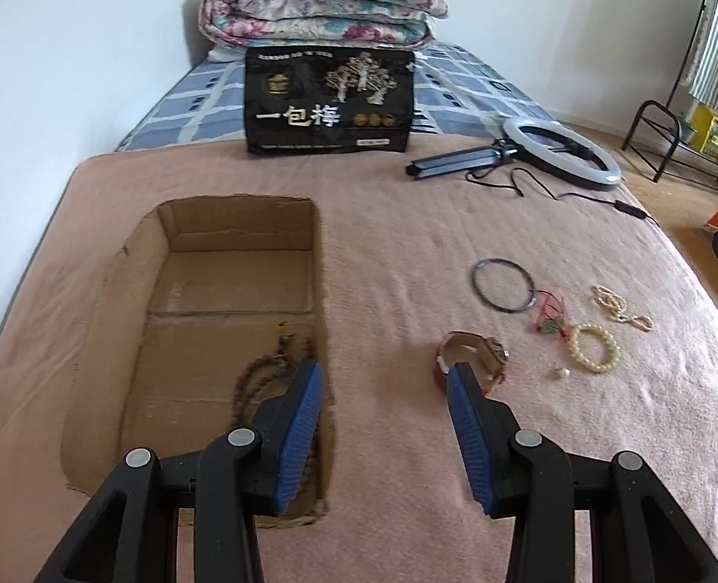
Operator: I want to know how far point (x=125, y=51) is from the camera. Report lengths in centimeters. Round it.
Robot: 47 cm.
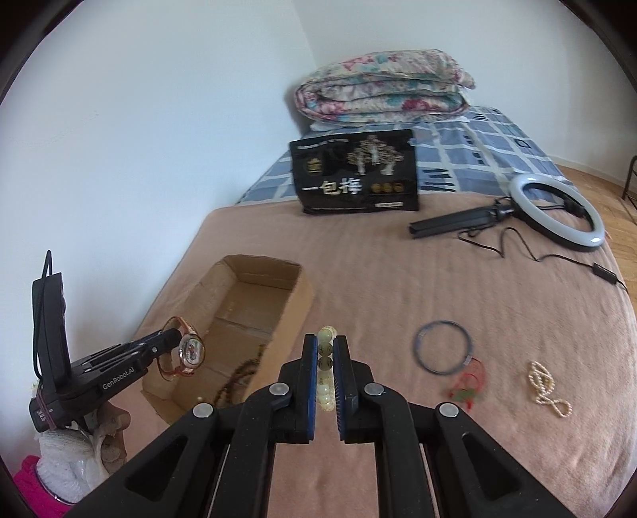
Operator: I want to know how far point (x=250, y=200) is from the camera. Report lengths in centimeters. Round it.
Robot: 67 cm.
